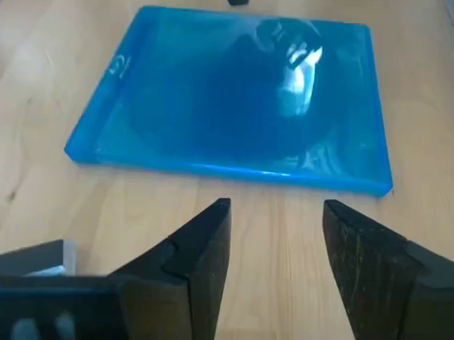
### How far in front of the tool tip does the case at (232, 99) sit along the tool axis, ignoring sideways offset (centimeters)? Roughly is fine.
11 cm

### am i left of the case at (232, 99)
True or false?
false

